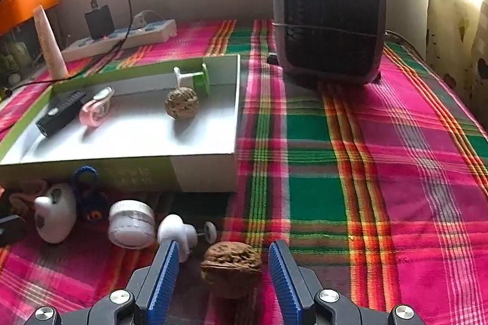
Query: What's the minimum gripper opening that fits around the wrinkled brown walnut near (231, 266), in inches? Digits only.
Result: 1.1
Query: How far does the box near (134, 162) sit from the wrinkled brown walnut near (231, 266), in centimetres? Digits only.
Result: 8.7
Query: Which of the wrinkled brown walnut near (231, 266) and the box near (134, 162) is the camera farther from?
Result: box
